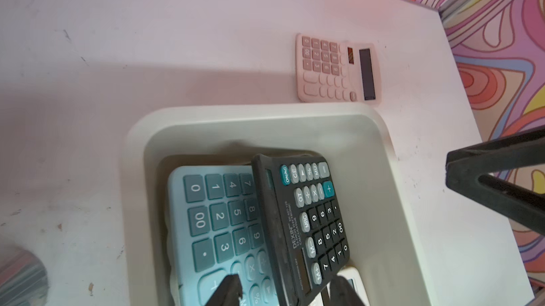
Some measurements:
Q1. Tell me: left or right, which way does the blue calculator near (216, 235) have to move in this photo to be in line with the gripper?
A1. Right

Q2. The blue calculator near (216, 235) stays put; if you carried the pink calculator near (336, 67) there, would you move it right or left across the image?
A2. Left

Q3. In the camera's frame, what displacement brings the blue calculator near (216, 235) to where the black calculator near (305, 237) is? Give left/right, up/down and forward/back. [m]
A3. 0.070 m to the right, 0.010 m down, 0.031 m forward

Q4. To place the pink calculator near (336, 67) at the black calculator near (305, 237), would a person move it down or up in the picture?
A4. Down

